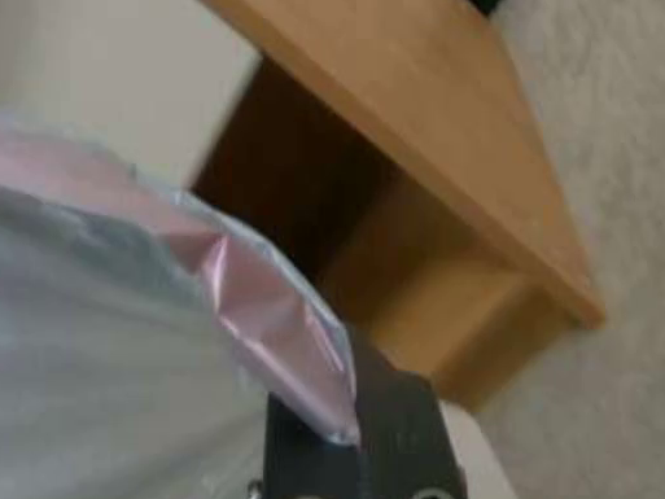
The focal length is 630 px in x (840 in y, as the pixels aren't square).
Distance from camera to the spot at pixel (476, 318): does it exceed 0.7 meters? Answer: no
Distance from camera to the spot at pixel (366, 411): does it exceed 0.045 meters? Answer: yes
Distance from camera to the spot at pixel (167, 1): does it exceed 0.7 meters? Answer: no
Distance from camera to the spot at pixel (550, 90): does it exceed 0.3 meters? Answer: yes
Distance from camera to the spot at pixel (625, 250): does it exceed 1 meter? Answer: no
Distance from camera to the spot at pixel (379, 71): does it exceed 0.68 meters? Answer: no
